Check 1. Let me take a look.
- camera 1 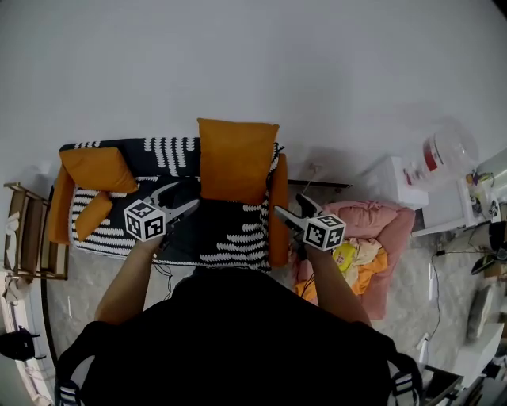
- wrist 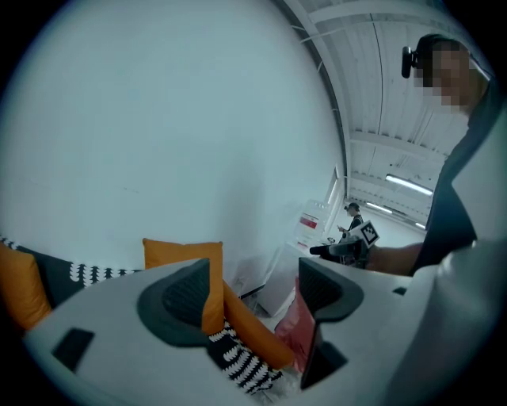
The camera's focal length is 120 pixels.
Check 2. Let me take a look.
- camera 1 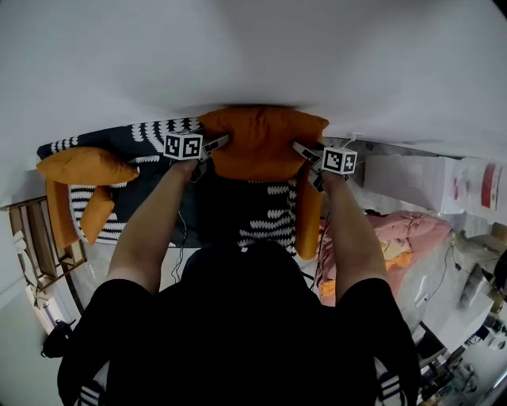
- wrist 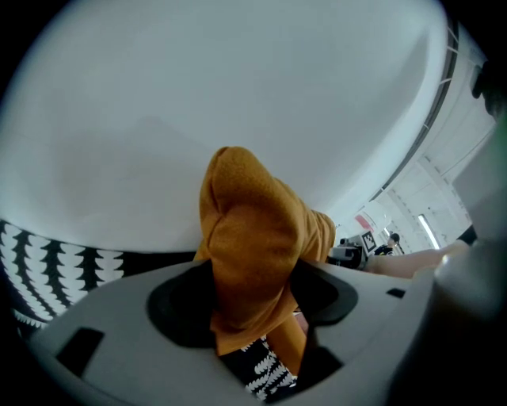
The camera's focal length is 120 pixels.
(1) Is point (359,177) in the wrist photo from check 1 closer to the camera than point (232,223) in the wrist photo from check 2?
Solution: Nope.
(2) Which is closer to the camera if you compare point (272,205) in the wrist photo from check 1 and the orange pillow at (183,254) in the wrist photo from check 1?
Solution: The orange pillow at (183,254) in the wrist photo from check 1.
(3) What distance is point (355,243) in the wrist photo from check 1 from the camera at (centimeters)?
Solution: 25.9 cm.
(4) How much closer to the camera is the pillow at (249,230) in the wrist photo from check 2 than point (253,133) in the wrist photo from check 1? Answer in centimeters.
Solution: 51.9 cm.
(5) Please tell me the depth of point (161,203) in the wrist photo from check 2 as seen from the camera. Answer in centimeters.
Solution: 10.4 cm.
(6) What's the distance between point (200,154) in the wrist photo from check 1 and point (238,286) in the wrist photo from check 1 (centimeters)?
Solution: 109.5 cm.
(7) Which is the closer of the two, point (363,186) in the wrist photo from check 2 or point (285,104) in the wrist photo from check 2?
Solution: Point (285,104) in the wrist photo from check 2.
